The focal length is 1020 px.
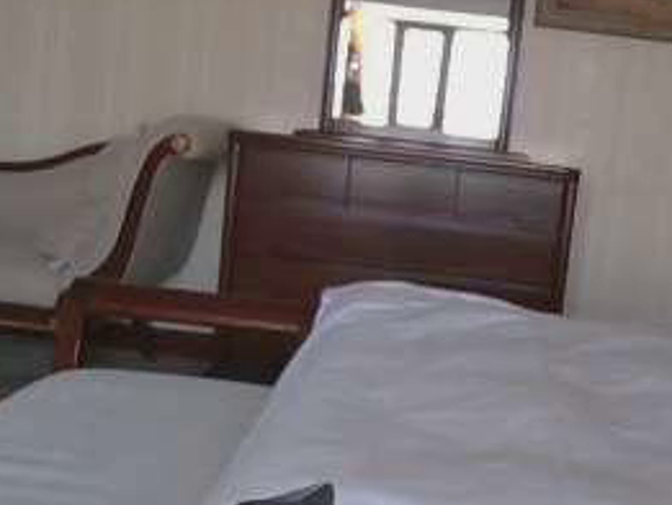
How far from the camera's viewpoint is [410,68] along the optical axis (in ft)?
12.16

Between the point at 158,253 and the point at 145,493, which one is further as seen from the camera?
the point at 158,253

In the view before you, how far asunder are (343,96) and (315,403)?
2.69 m

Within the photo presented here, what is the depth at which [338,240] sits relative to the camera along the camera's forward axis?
11.009 ft

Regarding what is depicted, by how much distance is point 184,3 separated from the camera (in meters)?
3.81

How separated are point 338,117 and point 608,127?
3.263ft

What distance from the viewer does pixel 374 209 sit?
3.33 meters

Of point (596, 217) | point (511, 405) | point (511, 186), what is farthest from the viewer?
point (596, 217)

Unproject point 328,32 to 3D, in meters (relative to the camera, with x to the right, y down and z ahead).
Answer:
(-0.019, -0.791, 3.725)

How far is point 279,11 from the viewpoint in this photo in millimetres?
3769

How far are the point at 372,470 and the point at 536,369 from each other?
0.48m

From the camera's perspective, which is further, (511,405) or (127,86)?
(127,86)

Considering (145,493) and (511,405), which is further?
(145,493)

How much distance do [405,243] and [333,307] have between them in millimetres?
1578

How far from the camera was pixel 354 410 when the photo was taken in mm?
1107

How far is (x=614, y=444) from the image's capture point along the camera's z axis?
102.3 cm

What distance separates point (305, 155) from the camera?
3.34 m

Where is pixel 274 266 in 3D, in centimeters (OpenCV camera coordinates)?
(-19.1, 4.8, 338.8)

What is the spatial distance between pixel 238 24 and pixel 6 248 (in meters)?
1.11

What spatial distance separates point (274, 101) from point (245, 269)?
2.392 feet

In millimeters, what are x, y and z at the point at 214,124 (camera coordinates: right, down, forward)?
(-370, -400, 3322)

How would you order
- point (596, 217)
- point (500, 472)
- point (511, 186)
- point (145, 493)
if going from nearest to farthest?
point (500, 472)
point (145, 493)
point (511, 186)
point (596, 217)

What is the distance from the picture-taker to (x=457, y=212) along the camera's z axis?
3.31m
